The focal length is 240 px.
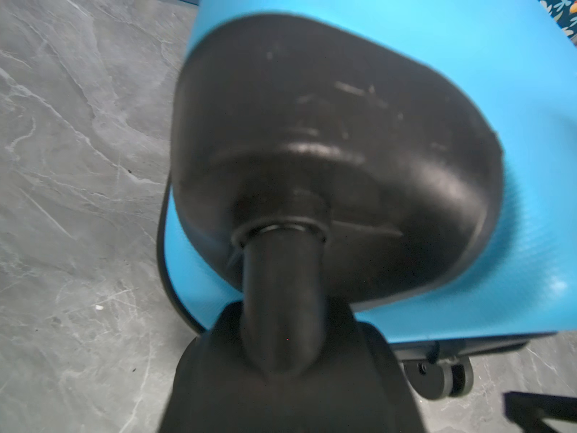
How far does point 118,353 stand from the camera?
0.712 ft

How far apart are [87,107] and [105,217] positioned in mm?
128

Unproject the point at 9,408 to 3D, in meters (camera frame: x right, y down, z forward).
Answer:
(-0.211, 0.136, 0.188)

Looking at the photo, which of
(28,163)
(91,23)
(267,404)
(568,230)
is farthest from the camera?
(91,23)

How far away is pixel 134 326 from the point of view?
0.226 m

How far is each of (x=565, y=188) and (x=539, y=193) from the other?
1.1 cm

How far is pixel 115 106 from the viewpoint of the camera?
29.0 cm

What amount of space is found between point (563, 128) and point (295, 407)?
11.5 cm

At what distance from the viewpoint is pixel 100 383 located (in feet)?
0.679

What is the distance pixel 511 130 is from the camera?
2.79 inches

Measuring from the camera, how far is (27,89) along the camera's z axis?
26.8cm

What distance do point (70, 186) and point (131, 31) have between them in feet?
0.716

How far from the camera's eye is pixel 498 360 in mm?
333

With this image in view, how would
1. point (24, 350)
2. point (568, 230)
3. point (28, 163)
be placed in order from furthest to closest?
point (28, 163)
point (24, 350)
point (568, 230)

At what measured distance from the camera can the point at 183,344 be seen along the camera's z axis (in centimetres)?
23.3

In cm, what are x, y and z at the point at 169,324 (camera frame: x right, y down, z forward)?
(-11.3, 9.7, 23.5)

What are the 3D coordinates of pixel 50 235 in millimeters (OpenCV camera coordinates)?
(-221, 16, 231)

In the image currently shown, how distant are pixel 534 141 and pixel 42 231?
0.343 m

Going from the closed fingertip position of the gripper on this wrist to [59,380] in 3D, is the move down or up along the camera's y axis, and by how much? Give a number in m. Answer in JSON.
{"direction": "down", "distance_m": 0.073}

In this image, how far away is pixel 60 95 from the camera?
0.904ft

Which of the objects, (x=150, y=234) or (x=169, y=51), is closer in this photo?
(x=150, y=234)

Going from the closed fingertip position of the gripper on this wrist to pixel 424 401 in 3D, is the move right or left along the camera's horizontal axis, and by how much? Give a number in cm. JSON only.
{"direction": "right", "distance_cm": 16.1}

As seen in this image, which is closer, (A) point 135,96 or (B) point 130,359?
(B) point 130,359

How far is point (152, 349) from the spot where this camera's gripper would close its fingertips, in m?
0.192

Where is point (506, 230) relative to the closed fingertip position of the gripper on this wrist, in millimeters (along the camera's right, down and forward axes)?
(60, -48, -27)

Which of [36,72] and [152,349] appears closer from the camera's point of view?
[152,349]

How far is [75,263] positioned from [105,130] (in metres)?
0.140
